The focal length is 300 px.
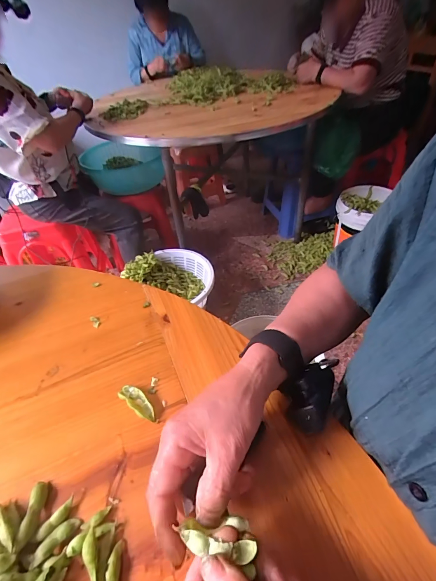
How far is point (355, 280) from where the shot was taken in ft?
1.008

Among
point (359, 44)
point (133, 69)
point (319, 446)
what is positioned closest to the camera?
point (319, 446)

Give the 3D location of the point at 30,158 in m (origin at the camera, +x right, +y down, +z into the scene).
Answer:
(-0.666, -0.470, 1.079)

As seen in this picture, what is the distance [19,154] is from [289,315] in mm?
1129

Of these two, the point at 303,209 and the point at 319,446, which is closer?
the point at 319,446

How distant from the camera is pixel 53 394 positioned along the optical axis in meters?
0.351

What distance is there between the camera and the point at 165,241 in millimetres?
2050

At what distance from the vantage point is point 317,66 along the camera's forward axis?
5.524 ft

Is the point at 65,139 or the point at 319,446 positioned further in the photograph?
the point at 65,139

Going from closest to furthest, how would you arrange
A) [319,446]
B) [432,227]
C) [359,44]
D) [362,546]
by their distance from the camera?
[432,227] → [362,546] → [319,446] → [359,44]

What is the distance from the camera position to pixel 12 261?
1.290 m

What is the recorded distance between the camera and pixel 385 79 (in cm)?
156.4

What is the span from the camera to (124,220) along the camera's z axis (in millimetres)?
1368

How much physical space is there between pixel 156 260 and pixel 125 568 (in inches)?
48.04

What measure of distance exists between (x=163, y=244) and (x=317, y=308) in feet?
6.029

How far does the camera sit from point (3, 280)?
545 millimetres

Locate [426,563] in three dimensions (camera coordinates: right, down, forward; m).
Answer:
(0.158, 0.206, 0.230)

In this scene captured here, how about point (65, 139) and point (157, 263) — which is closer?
point (65, 139)

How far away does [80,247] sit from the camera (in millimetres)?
1372

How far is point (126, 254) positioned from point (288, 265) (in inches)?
33.34

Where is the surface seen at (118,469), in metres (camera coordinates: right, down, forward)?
(-0.094, 0.170, 0.288)

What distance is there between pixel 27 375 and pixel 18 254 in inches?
43.74

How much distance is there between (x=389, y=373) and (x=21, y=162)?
1.259m
